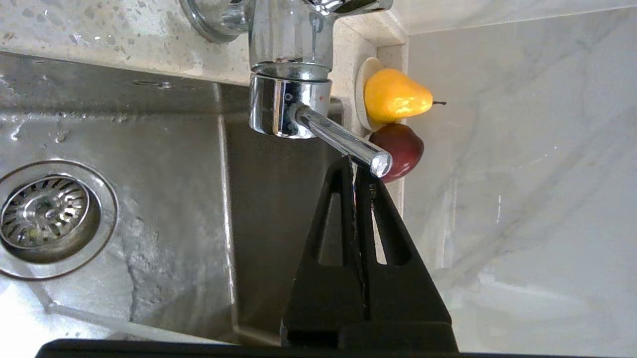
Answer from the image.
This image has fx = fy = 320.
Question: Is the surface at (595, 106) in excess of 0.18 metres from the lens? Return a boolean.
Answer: true

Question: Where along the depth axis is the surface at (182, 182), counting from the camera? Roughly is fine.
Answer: 47 centimetres

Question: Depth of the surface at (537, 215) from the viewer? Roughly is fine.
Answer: 48 centimetres

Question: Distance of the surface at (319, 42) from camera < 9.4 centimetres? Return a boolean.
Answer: false

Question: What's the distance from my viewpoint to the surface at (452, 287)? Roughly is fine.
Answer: 55 centimetres

